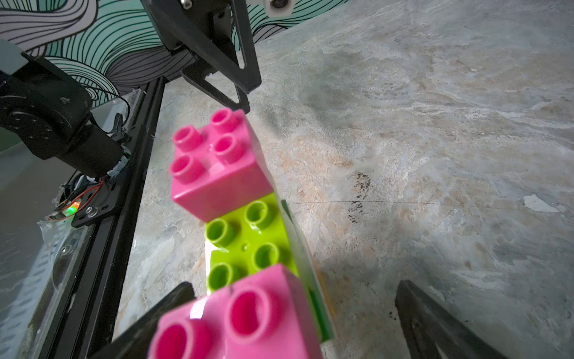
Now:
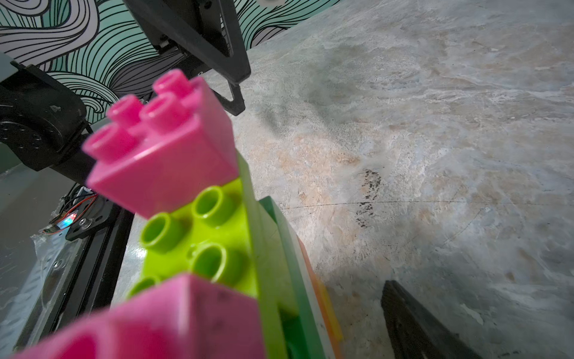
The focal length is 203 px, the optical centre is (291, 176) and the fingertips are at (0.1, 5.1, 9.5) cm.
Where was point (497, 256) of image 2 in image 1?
[460, 248]
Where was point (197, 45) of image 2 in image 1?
[214, 56]
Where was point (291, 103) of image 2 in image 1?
[290, 105]
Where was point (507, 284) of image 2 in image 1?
[465, 270]
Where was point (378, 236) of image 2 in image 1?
[366, 230]
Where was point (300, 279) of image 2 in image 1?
[309, 266]
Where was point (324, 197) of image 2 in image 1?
[320, 195]
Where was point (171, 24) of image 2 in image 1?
[194, 38]
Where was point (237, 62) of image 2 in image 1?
[249, 73]
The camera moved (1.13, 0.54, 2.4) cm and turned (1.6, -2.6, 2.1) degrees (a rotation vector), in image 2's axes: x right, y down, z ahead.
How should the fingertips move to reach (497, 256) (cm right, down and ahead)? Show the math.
Same point in image 1: (460, 248)
Lens distortion: small, but non-square pixels can throw off triangulation
Depth ~ 13.1 cm
Right of the camera ~ 13.3 cm
Down from the camera ~ 4.8 cm
Offset = (right, down, depth) - fingertips = (13.3, 4.8, 13.1) - (0.1, 5.1, 9.5) = (13.2, -0.3, 3.6) cm
Between the fingers? no
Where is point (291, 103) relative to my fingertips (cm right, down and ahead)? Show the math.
Same point in image 1: (290, 105)
Lens distortion: small
Corrected for the turn = (290, 105) rotated by (-1.6, 2.6, -2.1) degrees = (297, 111)
Disparity in y = 111 - 103 = 8 px, too small to triangulate
Depth ~ 30.9 cm
Right of the camera ~ -0.2 cm
Down from the camera ~ -10.4 cm
Offset = (right, down, depth) - fingertips = (-0.2, -10.4, 30.9) - (0.1, 5.1, 9.5) = (-0.3, -15.5, 21.4) cm
Between the fingers? no
